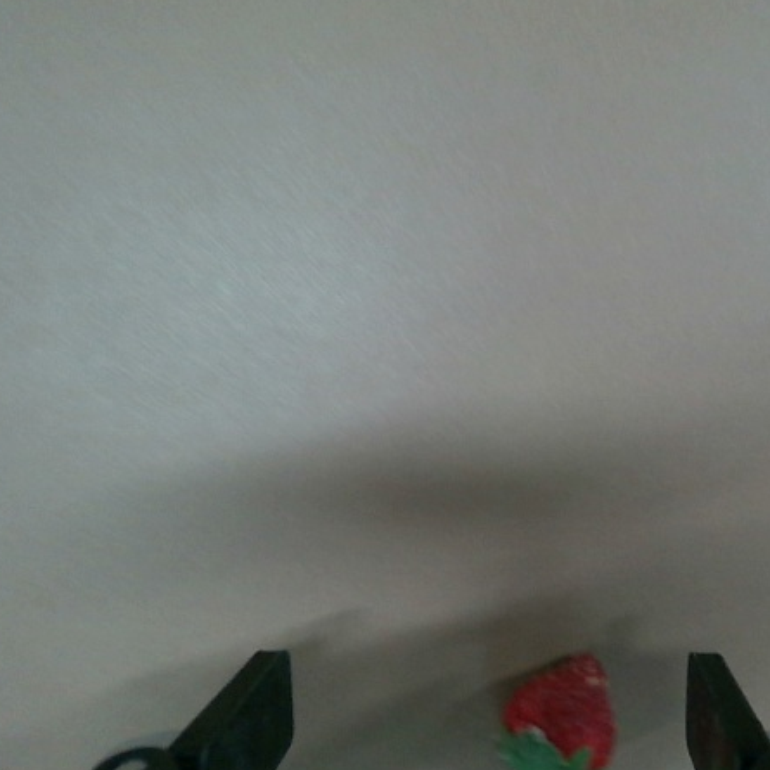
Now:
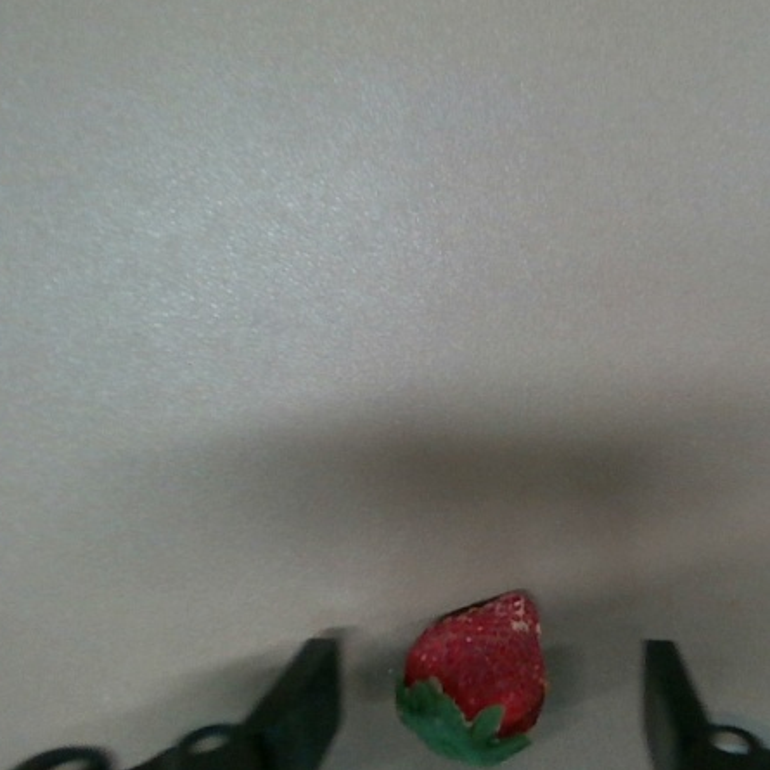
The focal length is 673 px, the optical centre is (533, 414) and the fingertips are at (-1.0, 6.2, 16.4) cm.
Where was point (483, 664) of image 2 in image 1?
[571, 714]
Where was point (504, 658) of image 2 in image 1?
[585, 708]
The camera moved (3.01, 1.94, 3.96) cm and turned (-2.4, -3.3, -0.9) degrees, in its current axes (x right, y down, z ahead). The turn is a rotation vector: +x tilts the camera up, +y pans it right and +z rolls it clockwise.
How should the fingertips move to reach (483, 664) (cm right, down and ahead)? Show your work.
Same point in image 1: (571, 714)
Lens distortion: small
Without the rotation = (571, 714) rotated by (2.4, 3.3, 0.9) degrees = (605, 683)
Disparity in x = 605 - 483 = 122 px
Pixels from centre = 605 - 533 = 72 px
Depth = (focal length · move right - pixels from centre · move ahead) / disparity = (673 · 3.01 - 72 · 3.96) / 122 = (2025.73 - 285.12) / 122 = 1740.61 / 122 = 14.3 cm
Right of the camera = (x - centre x) · depth / focal length = (483 - 533) · 14.3 / 673 = -1.1 cm
Down from the camera = (y - centre y) · depth / focal length = (664 - 414) · 14.3 / 673 = 5.3 cm
Offset = (right, down, depth) - fingertips = (-1.1, 5.3, 14.3) - (-1.0, 6.2, 16.4) = (-0.1, -0.9, -2.1) cm
Between the fingers? maybe
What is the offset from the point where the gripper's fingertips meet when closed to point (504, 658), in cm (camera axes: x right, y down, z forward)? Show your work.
Same point in image 1: (585, 708)
Lens distortion: small
Without the rotation = (585, 708) rotated by (2.4, 3.3, 0.9) degrees = (619, 678)
Disparity in x = 619 - 504 = 115 px
Pixels from centre = 619 - 533 = 86 px
Depth = (focal length · move right - pixels from centre · move ahead) / disparity = (673 · 3.01 - 86 · 3.96) / 115 = (2025.73 - 340.56) / 115 = 1685.17 / 115 = 14.7 cm
Right of the camera = (x - centre x) · depth / focal length = (504 - 533) · 14.7 / 673 = -0.6 cm
Down from the camera = (y - centre y) · depth / focal length = (658 - 414) · 14.7 / 673 = 5.3 cm
Offset = (right, down, depth) - fingertips = (-0.6, 5.3, 14.7) - (-1.0, 6.2, 16.4) = (0.4, -0.9, -1.7) cm
Between the fingers? maybe
